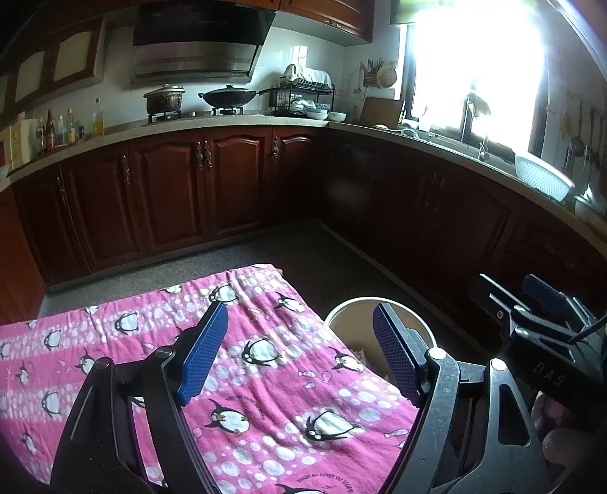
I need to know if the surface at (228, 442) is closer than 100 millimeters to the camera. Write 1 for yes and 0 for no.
0
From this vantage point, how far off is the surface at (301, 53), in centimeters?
Its depth is about 148.2 centimeters.
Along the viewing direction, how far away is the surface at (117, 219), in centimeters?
Estimated at 94.7 centimeters.
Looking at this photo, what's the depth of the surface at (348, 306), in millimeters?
The surface at (348, 306) sits about 522 millimeters away.
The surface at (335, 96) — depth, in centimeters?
182.4 centimeters from the camera.
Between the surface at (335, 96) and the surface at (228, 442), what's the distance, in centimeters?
I get 234.3 centimeters.
